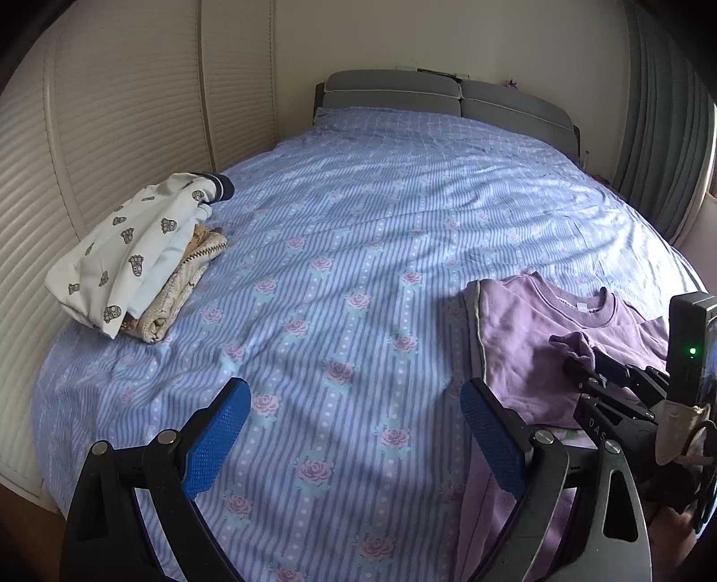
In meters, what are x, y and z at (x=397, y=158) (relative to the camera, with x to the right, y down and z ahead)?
(0.116, -0.391, 0.660)

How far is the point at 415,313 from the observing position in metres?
0.269

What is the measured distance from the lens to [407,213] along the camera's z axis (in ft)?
1.353

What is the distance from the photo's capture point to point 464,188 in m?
0.503

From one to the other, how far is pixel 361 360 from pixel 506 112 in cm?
188.3

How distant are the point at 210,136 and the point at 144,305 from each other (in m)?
1.440

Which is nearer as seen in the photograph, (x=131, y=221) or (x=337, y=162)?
(x=131, y=221)

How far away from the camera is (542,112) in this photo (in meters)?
1.180

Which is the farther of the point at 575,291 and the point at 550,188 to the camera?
the point at 550,188

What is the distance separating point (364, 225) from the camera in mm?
367

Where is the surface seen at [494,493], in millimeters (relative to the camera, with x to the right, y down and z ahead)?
(93, 126, 134)

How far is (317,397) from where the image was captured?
0.207 m

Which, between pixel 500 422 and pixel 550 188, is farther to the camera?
pixel 550 188

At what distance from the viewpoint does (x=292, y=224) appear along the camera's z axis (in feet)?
1.301

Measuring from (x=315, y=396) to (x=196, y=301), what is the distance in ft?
0.656

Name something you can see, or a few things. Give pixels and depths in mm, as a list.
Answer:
- sweatshirt (524, 340): 225 mm
- blue floral bedspread (359, 215): 408 mm

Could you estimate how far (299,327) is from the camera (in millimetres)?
258

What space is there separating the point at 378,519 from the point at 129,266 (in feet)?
0.986
